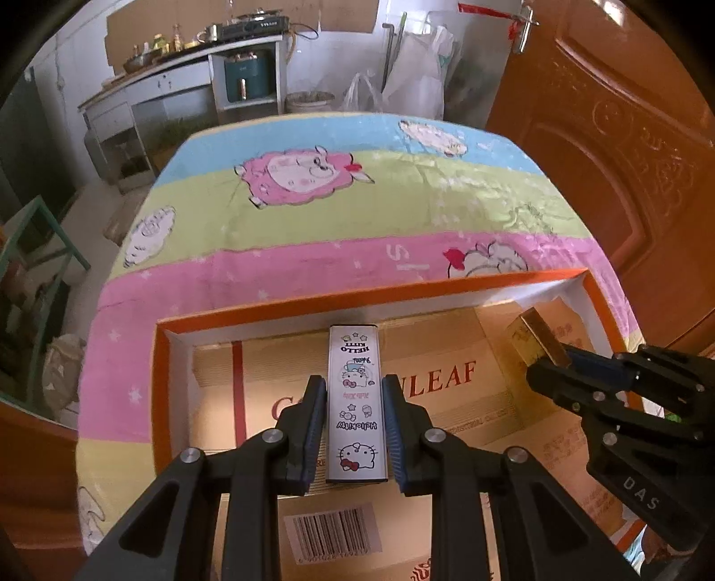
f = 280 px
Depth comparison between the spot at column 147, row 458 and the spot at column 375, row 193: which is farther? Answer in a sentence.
For the spot at column 147, row 458 versus the spot at column 375, row 193, the deeper object is the spot at column 375, row 193.
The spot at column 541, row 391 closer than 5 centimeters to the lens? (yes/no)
no
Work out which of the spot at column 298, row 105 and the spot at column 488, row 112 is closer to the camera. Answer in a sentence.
Looking at the spot at column 298, row 105 and the spot at column 488, row 112, the camera sits closer to the spot at column 488, row 112.
